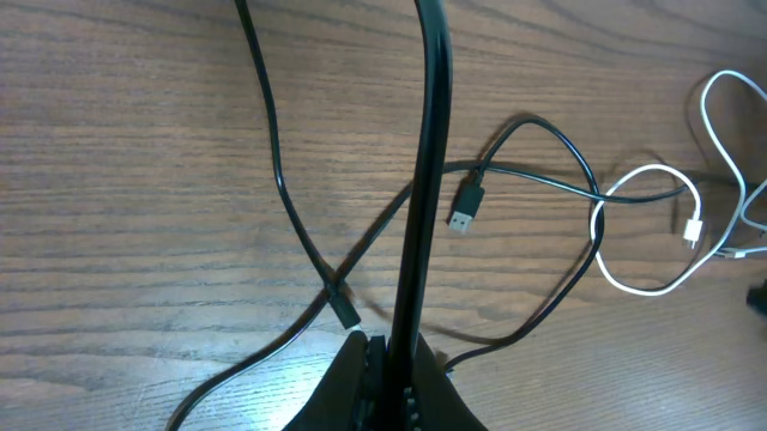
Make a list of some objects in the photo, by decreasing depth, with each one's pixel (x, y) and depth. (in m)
white USB cable: [743, 204], 0.363 m
white USB cable: [693, 230], 0.341 m
black USB cable: [466, 206], 0.267 m

